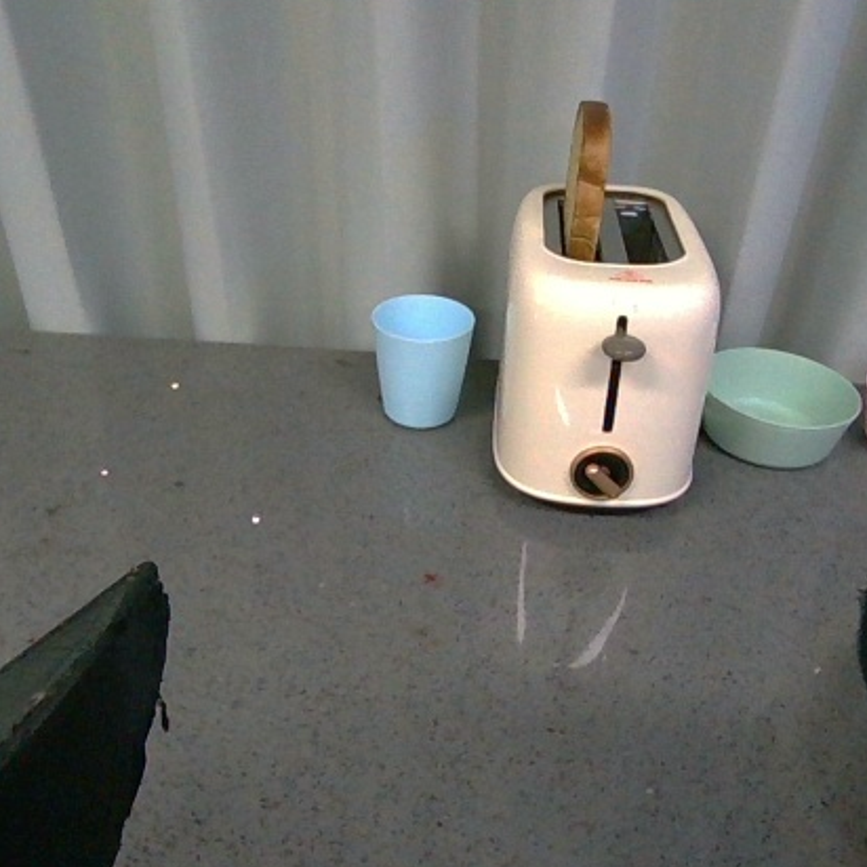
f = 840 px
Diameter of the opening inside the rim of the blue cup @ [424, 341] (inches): 3 in
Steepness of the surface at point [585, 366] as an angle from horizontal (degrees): 89°
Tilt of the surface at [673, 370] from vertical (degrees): 0°
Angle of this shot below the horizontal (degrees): 32°
